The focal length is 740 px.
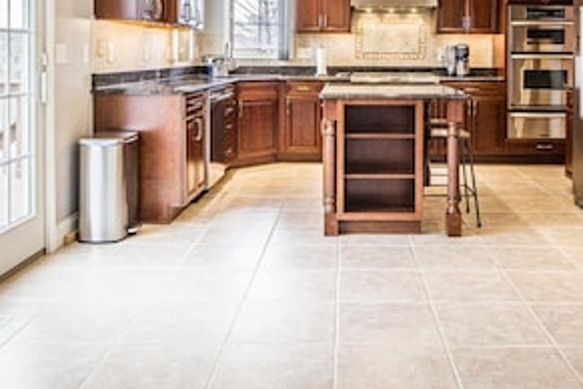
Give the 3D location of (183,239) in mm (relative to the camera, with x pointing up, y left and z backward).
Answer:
(-261, 641, -4774)

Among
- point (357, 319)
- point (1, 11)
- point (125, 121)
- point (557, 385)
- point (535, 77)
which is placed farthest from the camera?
point (535, 77)

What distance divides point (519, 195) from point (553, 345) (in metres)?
3.31

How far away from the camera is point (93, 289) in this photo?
12.6ft

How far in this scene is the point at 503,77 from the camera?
751cm

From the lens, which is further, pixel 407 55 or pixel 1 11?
pixel 407 55

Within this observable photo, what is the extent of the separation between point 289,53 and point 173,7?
2.75m

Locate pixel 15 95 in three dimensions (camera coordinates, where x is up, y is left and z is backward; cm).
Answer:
(54, 143, -414)

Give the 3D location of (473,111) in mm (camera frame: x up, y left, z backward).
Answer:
(867, -1920, -7574)

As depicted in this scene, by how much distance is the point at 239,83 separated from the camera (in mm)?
7439

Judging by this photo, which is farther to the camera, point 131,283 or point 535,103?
point 535,103

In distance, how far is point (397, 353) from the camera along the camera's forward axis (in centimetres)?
285

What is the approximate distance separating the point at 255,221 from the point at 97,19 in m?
1.70

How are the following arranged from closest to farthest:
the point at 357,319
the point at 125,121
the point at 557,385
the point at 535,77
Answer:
the point at 557,385, the point at 357,319, the point at 125,121, the point at 535,77

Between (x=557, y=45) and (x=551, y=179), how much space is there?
152 centimetres

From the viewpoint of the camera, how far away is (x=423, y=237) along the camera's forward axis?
15.3ft

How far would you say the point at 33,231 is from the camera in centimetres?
439

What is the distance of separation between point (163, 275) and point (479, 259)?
170 cm

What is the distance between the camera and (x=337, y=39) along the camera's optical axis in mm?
8249

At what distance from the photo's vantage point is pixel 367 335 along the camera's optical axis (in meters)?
3.05

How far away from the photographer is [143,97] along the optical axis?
5.04 m

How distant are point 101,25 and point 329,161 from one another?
184 centimetres
